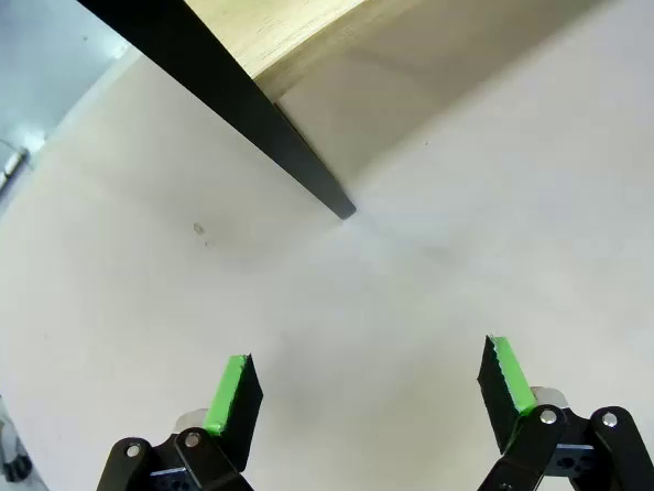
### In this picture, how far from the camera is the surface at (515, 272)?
0.213 m

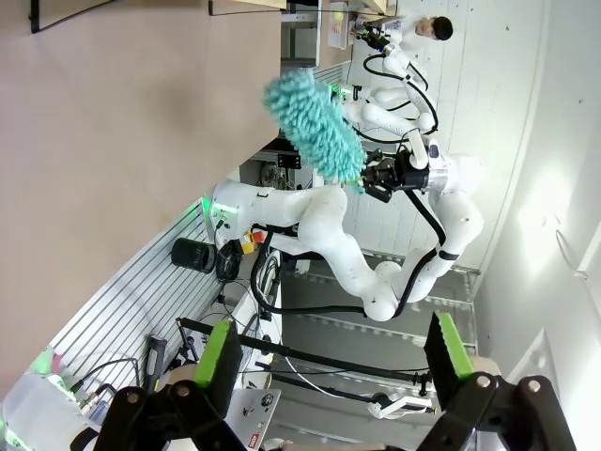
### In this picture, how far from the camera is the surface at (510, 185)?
3.123 m

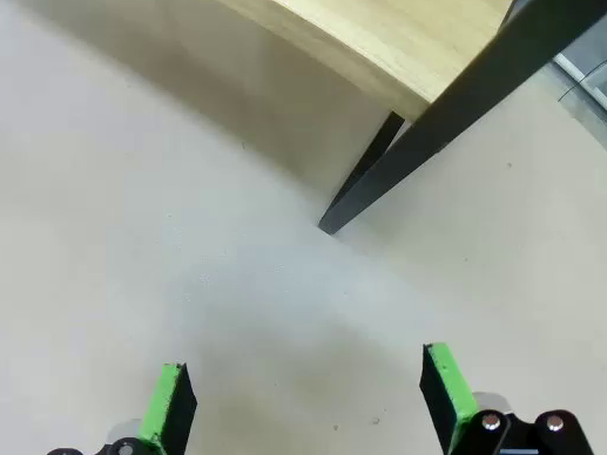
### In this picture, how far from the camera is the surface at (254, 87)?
0.270 m

